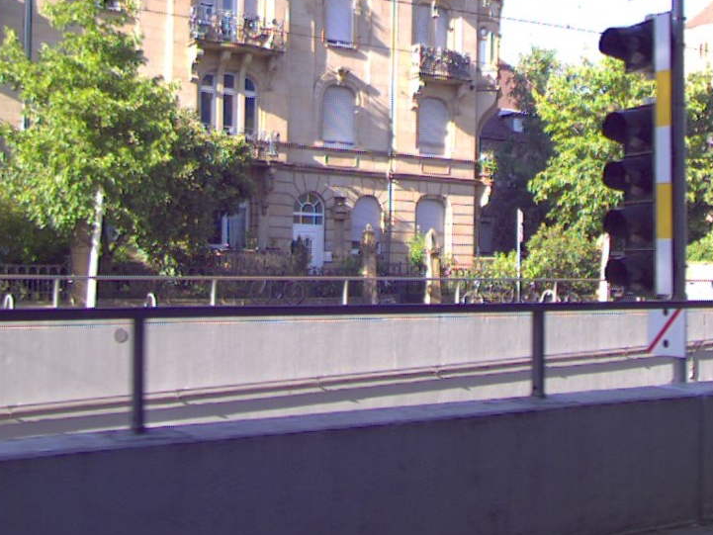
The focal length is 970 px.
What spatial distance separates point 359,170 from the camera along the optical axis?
3618 cm

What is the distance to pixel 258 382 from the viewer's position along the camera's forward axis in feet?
41.3

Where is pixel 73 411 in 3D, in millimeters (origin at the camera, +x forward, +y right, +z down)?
(11279, -3285, 1608)

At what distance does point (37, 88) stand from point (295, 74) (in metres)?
15.8

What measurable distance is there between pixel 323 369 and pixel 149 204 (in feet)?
40.4

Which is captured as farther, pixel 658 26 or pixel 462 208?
pixel 462 208

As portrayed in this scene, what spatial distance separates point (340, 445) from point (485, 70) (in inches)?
1114

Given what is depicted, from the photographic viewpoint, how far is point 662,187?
5420mm

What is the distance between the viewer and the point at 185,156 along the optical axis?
22246 mm

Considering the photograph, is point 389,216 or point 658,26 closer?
point 658,26

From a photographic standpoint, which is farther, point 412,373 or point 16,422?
point 412,373

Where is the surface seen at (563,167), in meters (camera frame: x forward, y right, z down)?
(29.92, 6.34, -2.95)

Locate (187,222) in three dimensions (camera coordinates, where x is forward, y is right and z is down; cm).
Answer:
(2620, -457, -118)

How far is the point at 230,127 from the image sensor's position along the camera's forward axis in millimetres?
33341

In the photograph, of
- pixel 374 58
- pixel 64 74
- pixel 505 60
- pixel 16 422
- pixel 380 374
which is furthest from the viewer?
pixel 505 60

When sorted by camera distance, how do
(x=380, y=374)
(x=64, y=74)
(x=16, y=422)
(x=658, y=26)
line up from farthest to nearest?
(x=64, y=74) → (x=380, y=374) → (x=16, y=422) → (x=658, y=26)

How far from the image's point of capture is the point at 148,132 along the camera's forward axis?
21.8m

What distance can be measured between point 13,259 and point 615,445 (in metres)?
26.2

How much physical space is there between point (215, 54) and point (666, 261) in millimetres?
28776

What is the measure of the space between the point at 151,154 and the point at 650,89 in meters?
16.1

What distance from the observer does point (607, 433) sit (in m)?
4.97

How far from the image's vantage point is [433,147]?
38.4m

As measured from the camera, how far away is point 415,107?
37.8 meters
